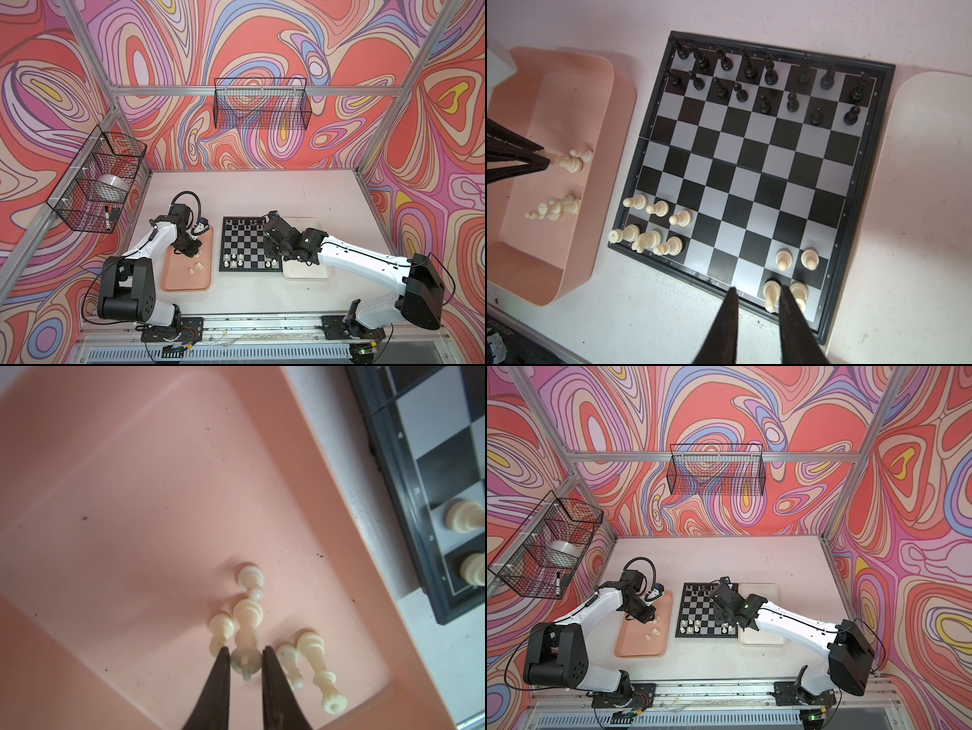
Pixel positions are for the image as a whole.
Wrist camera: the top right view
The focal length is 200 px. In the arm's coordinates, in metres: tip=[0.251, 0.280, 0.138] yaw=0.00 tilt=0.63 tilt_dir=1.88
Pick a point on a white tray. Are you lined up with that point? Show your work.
White tray: pixel (964, 188)
Going straight down, the gripper lands at: (777, 251)
Error right in the picture ≈ 0.170 m
Error up in the picture ≈ 0.054 m
Picture right, in the arm's axes = (cos(yaw), sin(yaw)) = (cos(0.00), sin(0.00)) = (1.000, 0.000)
Picture up, in the arm's axes = (-sin(yaw), cos(yaw)) = (0.000, 1.000)
Move = error right × picture right + error up × picture up = 0.170 × (1.000, 0.000) + 0.054 × (0.000, 1.000) = (0.170, 0.054) m
Goal = tip + move = (0.251, 0.280) + (0.170, 0.054) = (0.421, 0.334) m
Distance to move = √(0.170² + 0.054²) = 0.178 m
Lined up (within 0.02 m)? 0.178 ≥ 0.02, so no
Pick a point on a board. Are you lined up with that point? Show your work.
Board: pixel (759, 164)
Going straight down, the gripper lands at: (777, 251)
Error right in the picture ≈ -0.017 m
Error up in the picture ≈ 0.080 m
Picture right, in the arm's axes = (cos(yaw), sin(yaw)) = (cos(0.00), sin(0.00)) = (1.000, 0.000)
Picture up, in the arm's axes = (-sin(yaw), cos(yaw)) = (0.000, 1.000)
Move = error right × picture right + error up × picture up = -0.017 × (1.000, 0.000) + 0.080 × (0.000, 1.000) = (-0.017, 0.080) m
Goal = tip + move = (0.251, 0.280) + (-0.017, 0.080) = (0.234, 0.360) m
Distance to move = √((-0.017)² + 0.080²) = 0.082 m
Lined up (within 0.02 m)? 0.082 ≥ 0.02, so no
